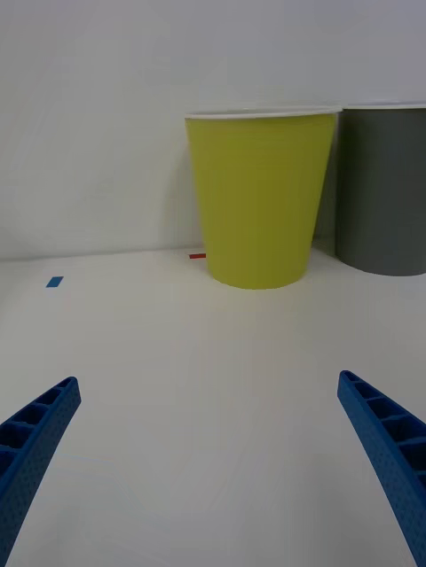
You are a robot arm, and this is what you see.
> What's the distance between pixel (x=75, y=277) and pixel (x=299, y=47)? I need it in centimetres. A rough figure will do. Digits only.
49
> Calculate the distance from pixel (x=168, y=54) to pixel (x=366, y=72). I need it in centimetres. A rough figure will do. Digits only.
31
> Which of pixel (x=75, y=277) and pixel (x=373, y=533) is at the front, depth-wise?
pixel (x=373, y=533)
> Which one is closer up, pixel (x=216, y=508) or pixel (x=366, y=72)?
pixel (x=216, y=508)
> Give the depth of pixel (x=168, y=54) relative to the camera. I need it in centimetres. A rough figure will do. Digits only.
50
